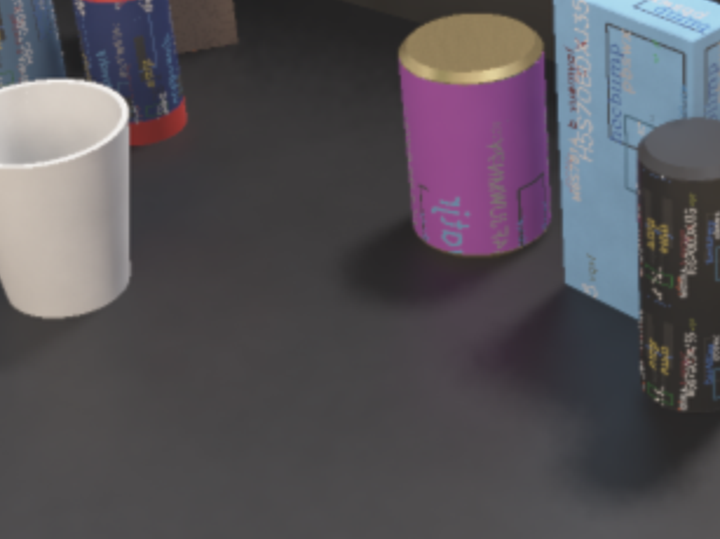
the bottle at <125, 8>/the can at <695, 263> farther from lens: the bottle
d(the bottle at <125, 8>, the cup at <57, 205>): 18.7 cm
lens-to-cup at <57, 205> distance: 104.9 cm
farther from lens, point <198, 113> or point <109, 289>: point <198, 113>
